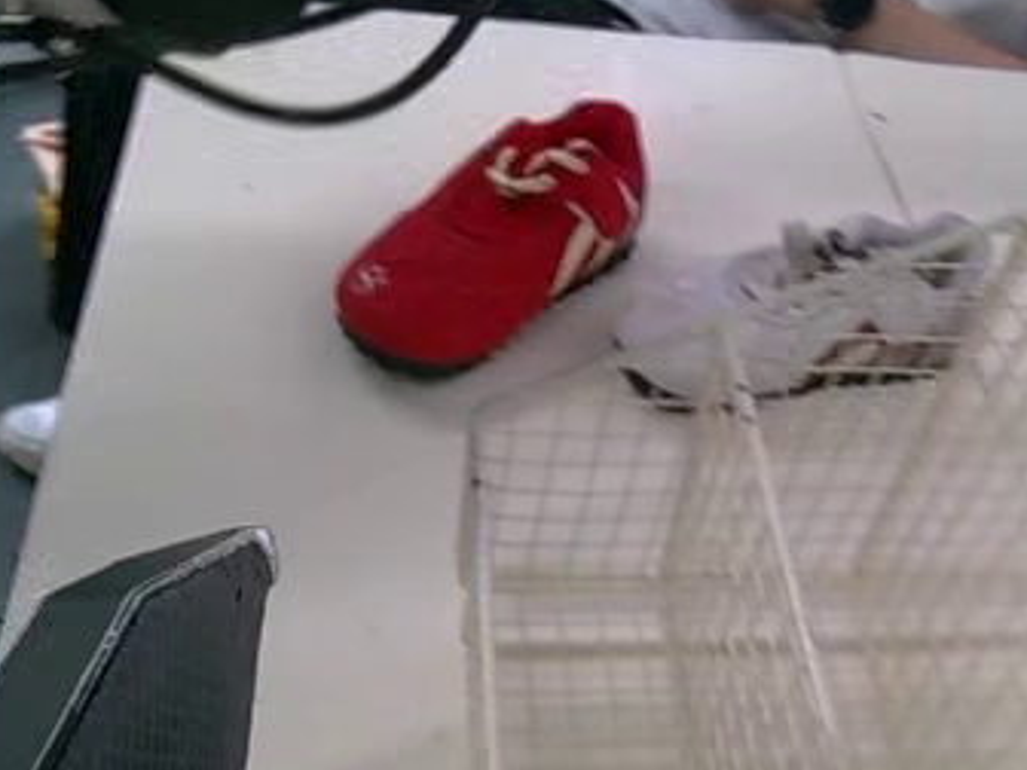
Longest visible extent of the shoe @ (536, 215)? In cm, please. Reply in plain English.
Probably 15.2 cm.
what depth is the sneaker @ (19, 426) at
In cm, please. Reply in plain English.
The sneaker @ (19, 426) sits about 124.4 cm away.
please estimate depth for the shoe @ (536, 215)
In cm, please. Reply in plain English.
Close to 49.0 cm.
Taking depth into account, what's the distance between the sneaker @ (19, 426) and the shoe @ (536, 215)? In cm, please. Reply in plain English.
I get 95.2 cm.
